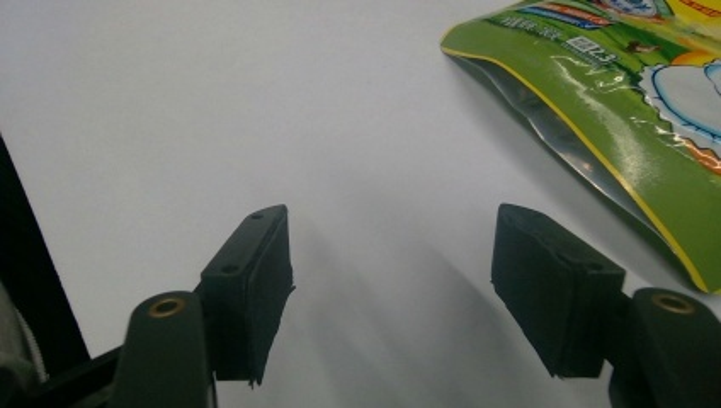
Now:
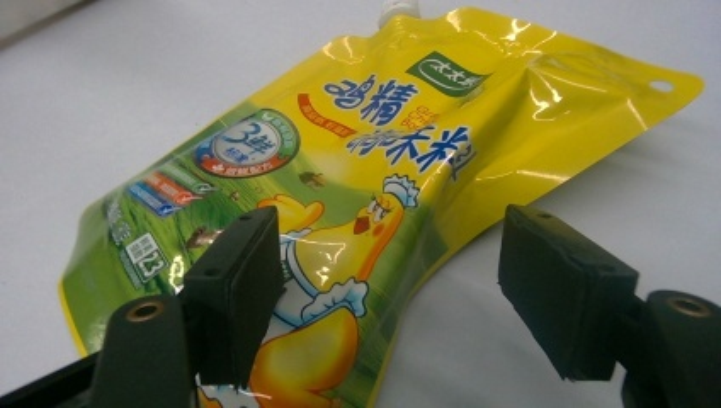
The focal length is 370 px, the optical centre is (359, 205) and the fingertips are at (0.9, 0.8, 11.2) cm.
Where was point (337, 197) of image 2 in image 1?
out of view
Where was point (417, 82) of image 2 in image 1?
out of view
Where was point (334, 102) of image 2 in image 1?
out of view
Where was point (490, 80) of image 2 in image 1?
out of view
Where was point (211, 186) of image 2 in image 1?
[620, 19]
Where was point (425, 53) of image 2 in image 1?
out of view
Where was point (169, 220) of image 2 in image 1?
[597, 32]
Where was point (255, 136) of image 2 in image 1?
out of view
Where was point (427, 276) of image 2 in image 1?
out of view
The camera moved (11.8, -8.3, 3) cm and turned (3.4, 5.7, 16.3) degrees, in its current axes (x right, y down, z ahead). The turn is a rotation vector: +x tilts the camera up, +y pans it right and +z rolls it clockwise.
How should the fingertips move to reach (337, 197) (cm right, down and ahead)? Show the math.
Match in image 1: out of view, so can't triangulate
Depth ~ 12.3 cm
Right of the camera = (x - centre x) * depth / focal length = (337 - 359) * 12.3 / 370 = -0.7 cm
Down from the camera = (y - centre y) * depth / focal length = (197 - 205) * 12.3 / 370 = -0.3 cm
From the fingertips = (right, down, depth) - fingertips = (-0.7, -0.3, 12.3) - (0.9, 0.8, 11.2) = (-1.6, -1.1, 1.1) cm
Would the fingertips close on that exact spot? maybe
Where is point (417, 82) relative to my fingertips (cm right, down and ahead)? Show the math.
Match in image 1: out of view, so can't triangulate
Depth ~ 14.9 cm
Right of the camera = (x - centre x) * depth / focal length = (417 - 359) * 14.9 / 370 = 2.3 cm
Down from the camera = (y - centre y) * depth / focal length = (82 - 205) * 14.9 / 370 = -5.0 cm
From the fingertips = (right, down, depth) - fingertips = (2.3, -5.0, 14.9) - (0.9, 0.8, 11.2) = (1.4, -5.8, 3.7) cm
Would the fingertips close on that exact spot? no
